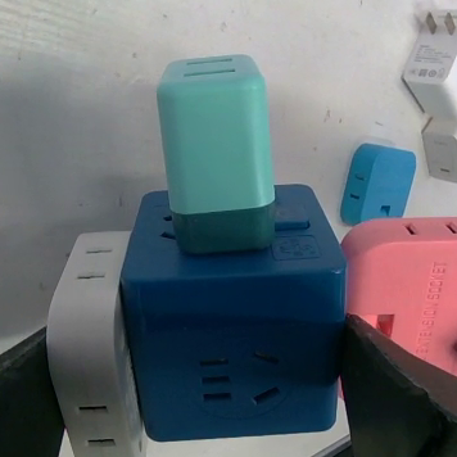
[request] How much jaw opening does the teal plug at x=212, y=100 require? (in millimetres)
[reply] About 25 mm.
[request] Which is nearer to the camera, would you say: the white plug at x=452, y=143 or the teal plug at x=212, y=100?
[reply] The teal plug is nearer the lens.
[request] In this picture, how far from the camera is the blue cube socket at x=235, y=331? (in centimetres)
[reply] Around 13 cm.
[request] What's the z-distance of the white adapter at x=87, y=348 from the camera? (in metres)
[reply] 0.12 m or so.
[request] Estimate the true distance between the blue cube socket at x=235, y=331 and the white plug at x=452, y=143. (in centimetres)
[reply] The distance is about 31 cm.
